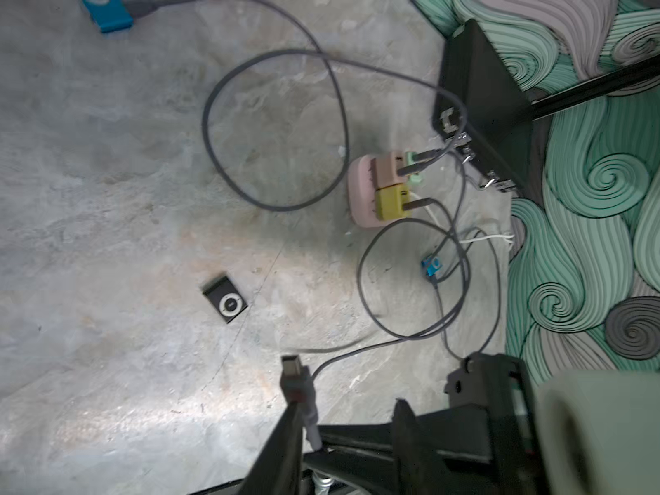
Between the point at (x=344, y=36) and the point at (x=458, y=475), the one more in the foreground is the point at (x=458, y=475).
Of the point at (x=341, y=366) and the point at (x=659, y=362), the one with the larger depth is the point at (x=659, y=362).
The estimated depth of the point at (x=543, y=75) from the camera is 661 millimetres.
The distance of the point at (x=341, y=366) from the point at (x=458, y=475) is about 290 millimetres.
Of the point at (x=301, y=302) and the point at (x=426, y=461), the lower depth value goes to the point at (x=426, y=461).
